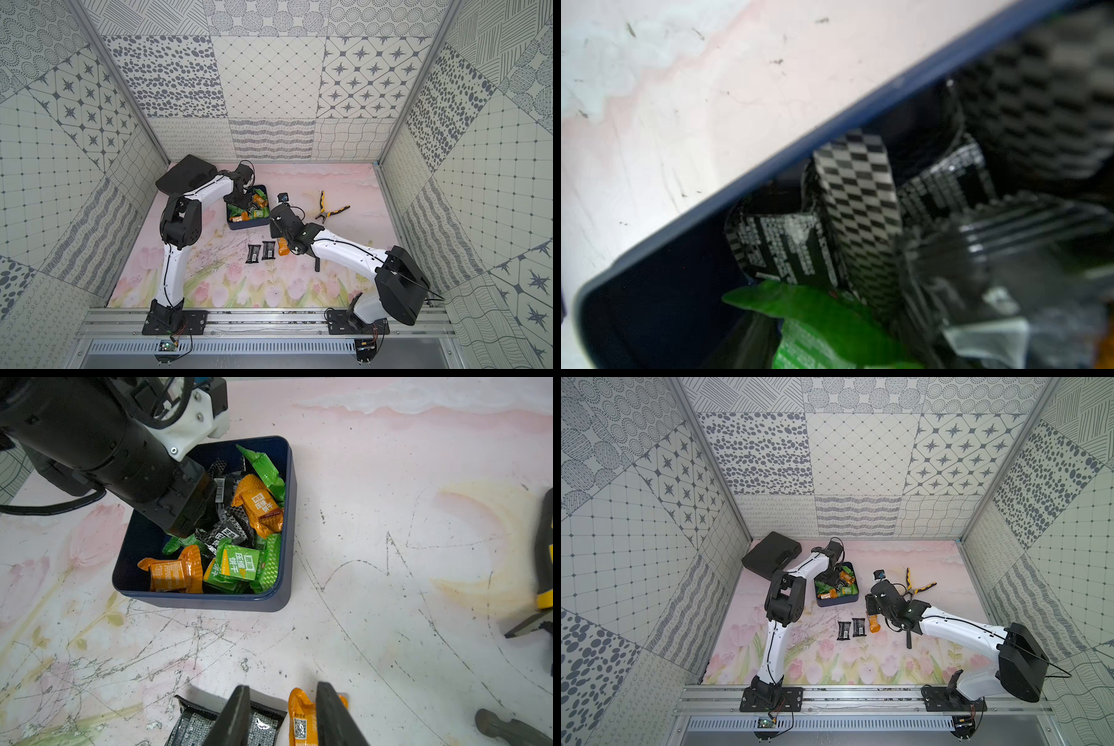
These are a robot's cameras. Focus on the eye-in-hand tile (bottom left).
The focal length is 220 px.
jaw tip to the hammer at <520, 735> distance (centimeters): 20.5
